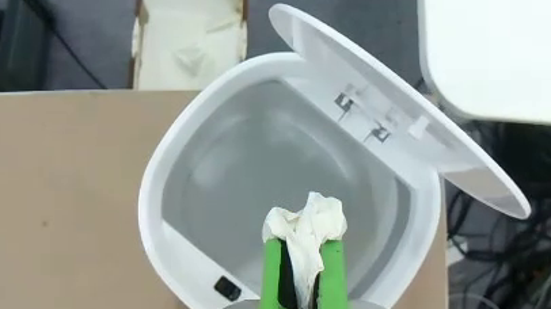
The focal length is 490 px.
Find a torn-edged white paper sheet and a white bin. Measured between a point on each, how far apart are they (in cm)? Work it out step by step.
Torn-edged white paper sheet: pixel (193, 29), depth ≈ 103.9 cm
White bin: pixel (319, 117), depth ≈ 25.1 cm
Difference in the image plane ≈ 34.8 cm
Depth difference = 103.9 − 25.1 = 78.8 cm
Straight-line distance = √(difference in the image plane² + depth difference²) = √(34.8² + 78.8²) = 86.1 cm
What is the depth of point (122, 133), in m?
0.335
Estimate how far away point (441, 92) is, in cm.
39.5
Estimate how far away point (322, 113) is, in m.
0.246
